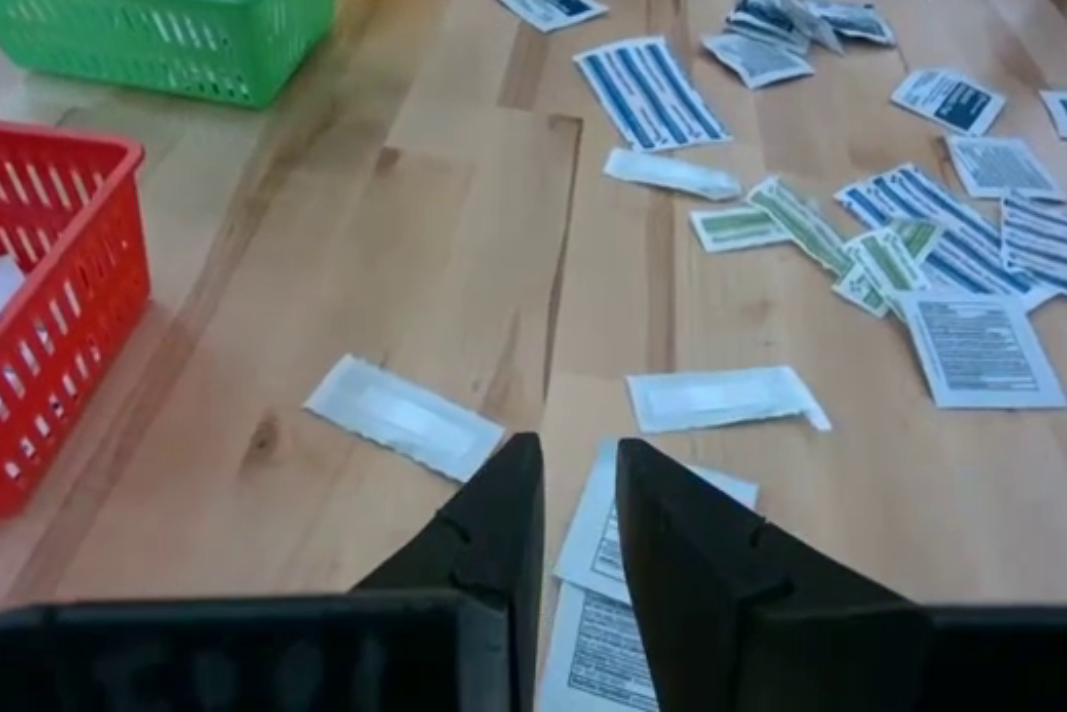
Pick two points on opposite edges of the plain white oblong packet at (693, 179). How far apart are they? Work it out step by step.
Actual size ~ 6.1 cm
Opposite edges: (607, 160), (742, 190)
Size in pixels = sqrt((742 - 607)**2 + (190 - 160)**2) = 138 px
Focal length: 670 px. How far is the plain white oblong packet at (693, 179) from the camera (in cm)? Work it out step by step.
Depth = focal length * actual size / size in pixels = 670 * 6.1 / 138 = 29.6 cm
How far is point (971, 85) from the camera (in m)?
0.371
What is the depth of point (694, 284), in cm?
25.7
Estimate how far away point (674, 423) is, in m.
0.216
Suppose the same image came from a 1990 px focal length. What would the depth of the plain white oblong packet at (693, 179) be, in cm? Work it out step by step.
Depth = focal length * actual size / size in pixels = 1990 * 6.1 / 138 = 88.0 cm
